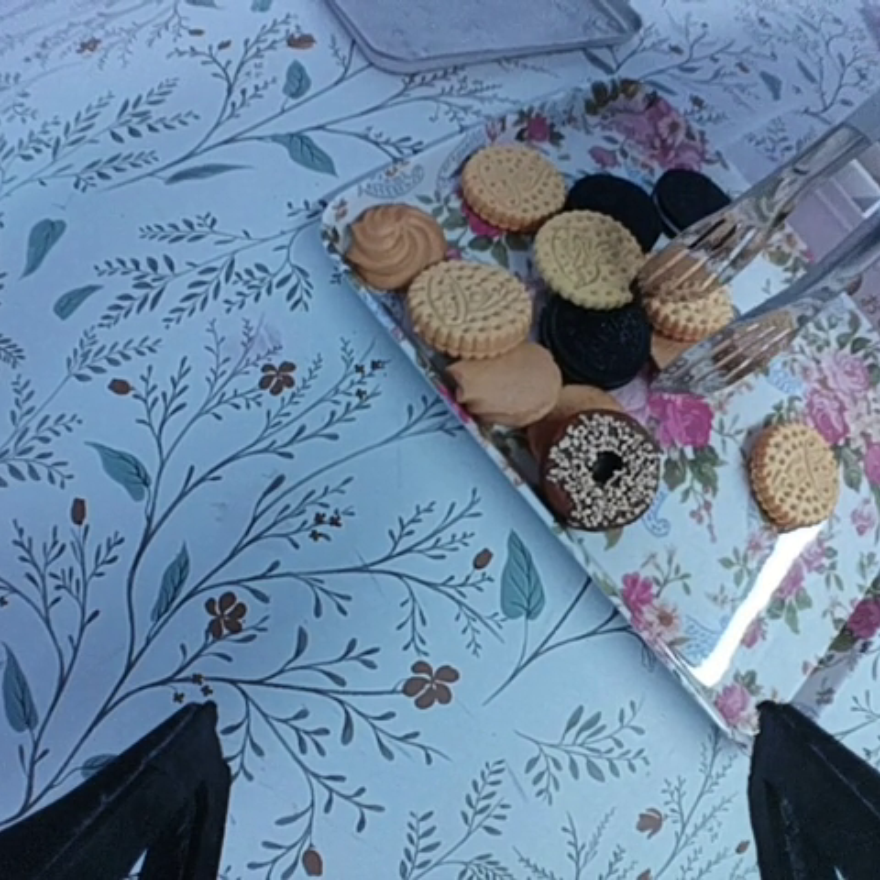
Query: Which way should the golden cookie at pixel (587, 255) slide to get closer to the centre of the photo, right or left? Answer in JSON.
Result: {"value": "left"}
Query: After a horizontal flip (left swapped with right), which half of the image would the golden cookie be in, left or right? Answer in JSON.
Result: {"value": "left"}
